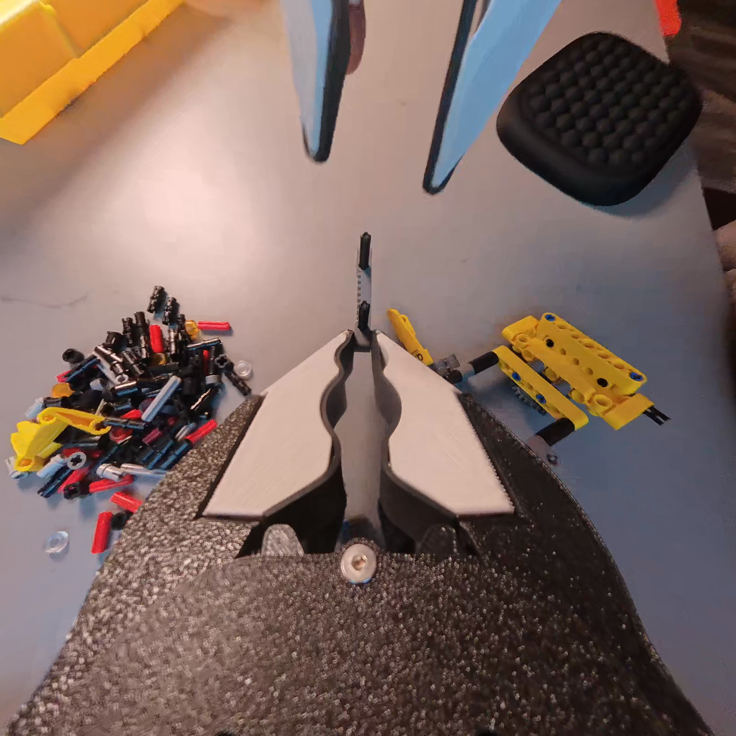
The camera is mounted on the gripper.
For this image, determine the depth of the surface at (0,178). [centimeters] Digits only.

18.5

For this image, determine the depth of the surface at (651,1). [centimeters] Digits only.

33.4

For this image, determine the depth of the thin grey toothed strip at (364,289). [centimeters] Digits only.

14.6

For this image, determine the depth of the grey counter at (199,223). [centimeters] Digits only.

19.1

